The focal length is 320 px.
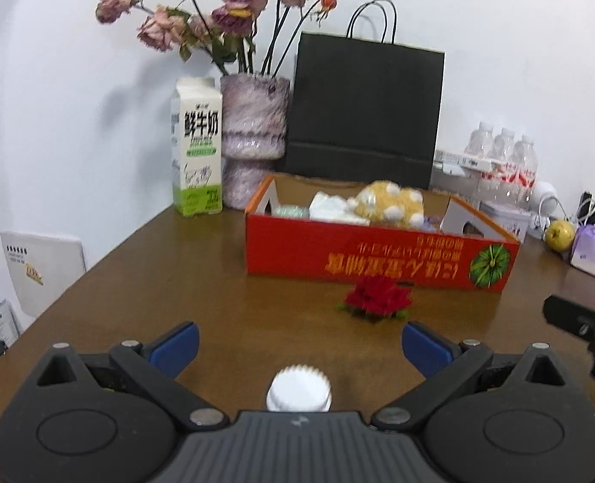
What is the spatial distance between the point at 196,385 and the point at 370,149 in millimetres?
453

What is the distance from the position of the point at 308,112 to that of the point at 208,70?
25.7 centimetres

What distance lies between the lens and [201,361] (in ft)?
0.720

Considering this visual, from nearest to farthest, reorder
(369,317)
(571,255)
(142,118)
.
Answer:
(369,317) < (571,255) < (142,118)

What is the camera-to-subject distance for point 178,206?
528 millimetres

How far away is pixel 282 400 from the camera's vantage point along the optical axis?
17.4 centimetres

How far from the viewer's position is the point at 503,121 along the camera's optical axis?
0.575 m

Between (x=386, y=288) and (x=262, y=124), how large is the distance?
0.348 meters

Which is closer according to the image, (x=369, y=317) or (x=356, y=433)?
(x=356, y=433)

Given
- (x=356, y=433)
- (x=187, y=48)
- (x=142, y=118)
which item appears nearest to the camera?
(x=356, y=433)

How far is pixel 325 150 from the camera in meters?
0.521

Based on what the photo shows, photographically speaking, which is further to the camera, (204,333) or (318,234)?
(318,234)

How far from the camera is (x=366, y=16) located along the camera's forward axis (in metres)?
0.518

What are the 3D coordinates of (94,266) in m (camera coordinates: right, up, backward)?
(-0.246, -0.030, -0.330)

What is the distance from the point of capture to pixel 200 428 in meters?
0.055

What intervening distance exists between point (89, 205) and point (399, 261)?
75.2 cm

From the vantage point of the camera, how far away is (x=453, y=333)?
0.269 metres

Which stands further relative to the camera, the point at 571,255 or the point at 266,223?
the point at 571,255

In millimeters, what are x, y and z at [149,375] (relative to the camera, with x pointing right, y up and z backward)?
(-40, -36, -74)

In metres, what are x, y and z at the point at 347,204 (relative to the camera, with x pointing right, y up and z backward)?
(0.061, 0.045, -0.383)

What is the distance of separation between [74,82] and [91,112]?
0.107m

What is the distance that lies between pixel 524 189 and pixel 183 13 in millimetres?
770

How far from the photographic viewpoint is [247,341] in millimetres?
247
